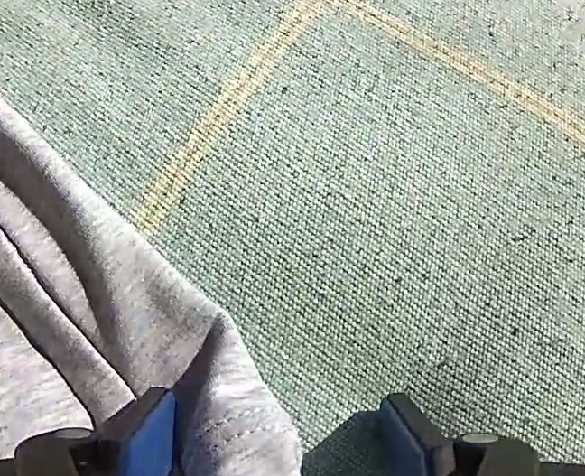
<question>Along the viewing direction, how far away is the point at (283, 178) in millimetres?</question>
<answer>About 184 mm.</answer>
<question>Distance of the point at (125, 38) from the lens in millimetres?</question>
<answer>About 207 mm.</answer>
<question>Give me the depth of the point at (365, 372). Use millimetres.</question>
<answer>About 163 mm.</answer>
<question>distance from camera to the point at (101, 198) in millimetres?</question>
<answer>About 175 mm.</answer>
